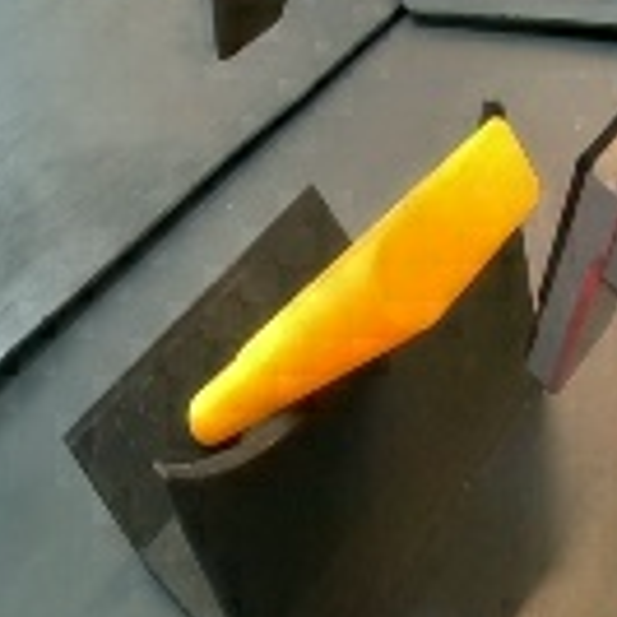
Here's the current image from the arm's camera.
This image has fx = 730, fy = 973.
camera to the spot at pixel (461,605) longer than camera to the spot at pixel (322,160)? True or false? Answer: False
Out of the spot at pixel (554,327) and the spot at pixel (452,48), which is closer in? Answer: spot at pixel (554,327)
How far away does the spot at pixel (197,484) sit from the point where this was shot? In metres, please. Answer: 0.156
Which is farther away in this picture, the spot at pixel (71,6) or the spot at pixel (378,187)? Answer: spot at pixel (71,6)
